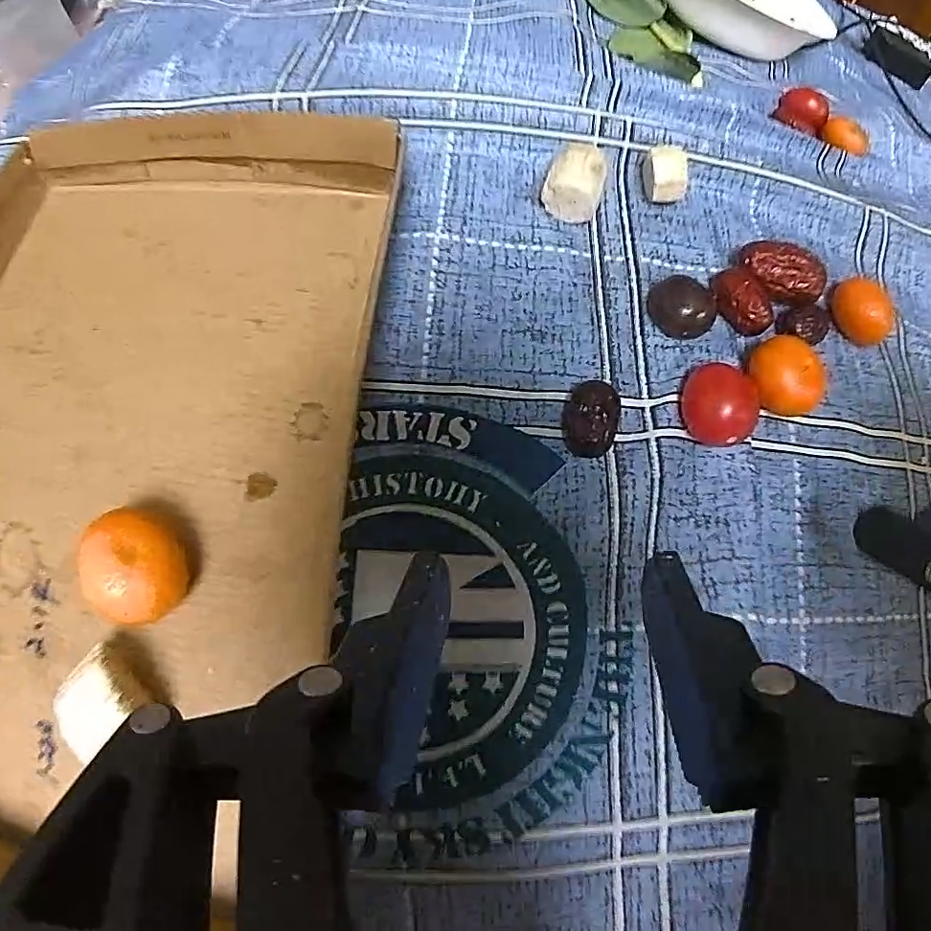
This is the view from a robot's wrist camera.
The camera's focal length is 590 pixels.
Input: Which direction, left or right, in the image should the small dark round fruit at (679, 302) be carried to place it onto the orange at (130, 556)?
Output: Left.
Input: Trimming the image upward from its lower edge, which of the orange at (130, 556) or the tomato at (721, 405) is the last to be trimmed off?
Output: The tomato.
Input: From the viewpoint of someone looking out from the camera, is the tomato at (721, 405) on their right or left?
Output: Right.
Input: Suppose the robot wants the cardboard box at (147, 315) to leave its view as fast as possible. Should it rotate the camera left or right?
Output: Right.
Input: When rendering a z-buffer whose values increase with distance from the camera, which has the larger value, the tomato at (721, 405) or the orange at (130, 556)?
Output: The tomato.
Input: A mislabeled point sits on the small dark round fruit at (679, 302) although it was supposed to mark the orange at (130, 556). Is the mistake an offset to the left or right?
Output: Right.
